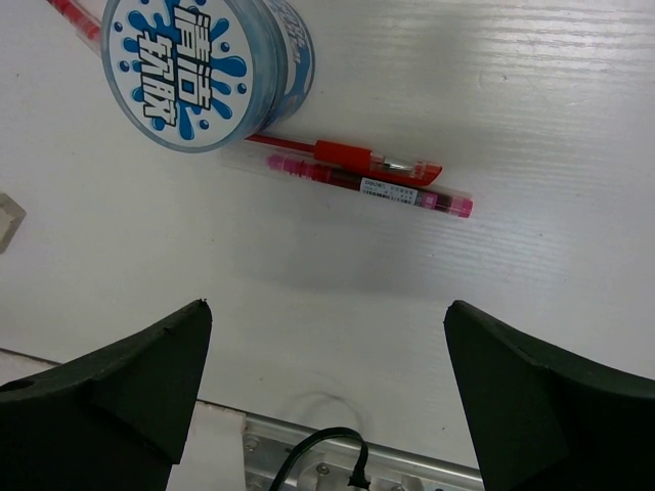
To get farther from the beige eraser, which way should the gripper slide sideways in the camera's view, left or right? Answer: right
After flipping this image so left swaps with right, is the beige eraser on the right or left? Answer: right
